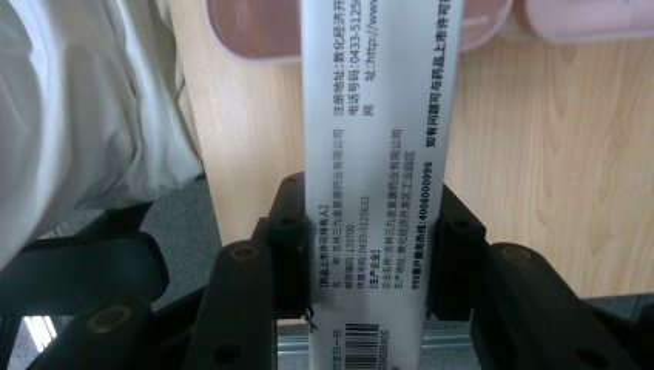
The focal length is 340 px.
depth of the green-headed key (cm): green-headed key not found
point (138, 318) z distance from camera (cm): 6
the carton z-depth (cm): 7
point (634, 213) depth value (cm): 36
